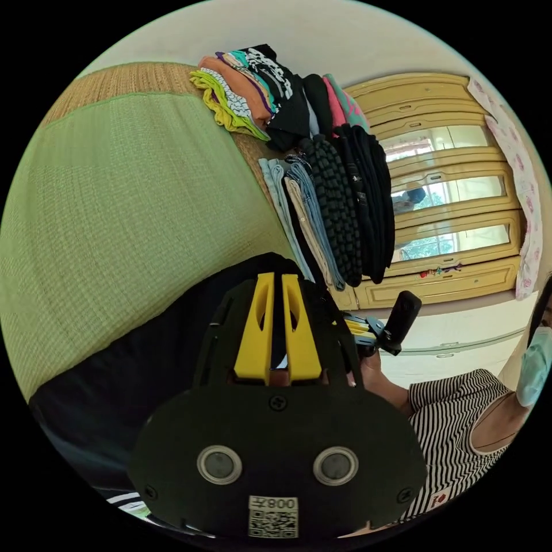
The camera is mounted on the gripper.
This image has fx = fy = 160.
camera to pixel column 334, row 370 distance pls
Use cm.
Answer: 6.3
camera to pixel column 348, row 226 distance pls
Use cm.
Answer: 36.5
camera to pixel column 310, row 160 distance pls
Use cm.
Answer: 32.9
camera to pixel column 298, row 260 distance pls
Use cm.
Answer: 46.6
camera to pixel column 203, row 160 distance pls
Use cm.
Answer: 26.3
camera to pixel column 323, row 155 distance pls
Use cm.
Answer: 30.1
